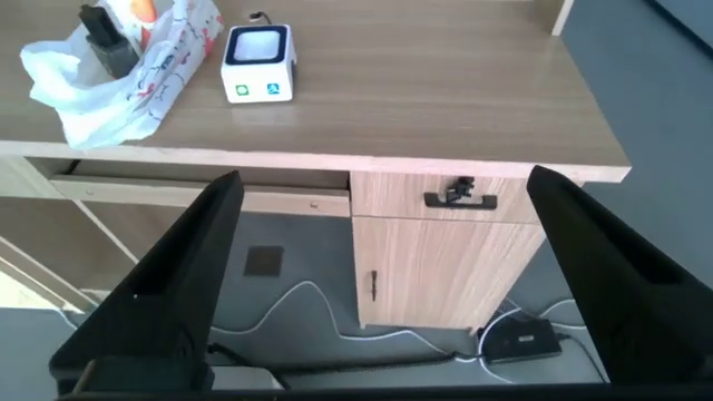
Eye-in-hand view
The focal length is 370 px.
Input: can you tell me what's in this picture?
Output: a wooden desk with a plastic bag and a small white cube-shaped device on top, seen between two black gripper fingers, with a drawer, a cupboard and some cables below.
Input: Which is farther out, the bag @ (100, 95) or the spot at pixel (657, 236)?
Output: the spot at pixel (657, 236)
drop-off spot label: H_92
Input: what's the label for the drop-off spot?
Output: the drop-off spot is labelled H_92.
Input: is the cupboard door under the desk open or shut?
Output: it's shut
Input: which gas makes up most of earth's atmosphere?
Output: nitrogen
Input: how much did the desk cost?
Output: can't tell from the photo
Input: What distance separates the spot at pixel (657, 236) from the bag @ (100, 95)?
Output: roughly 1465mm
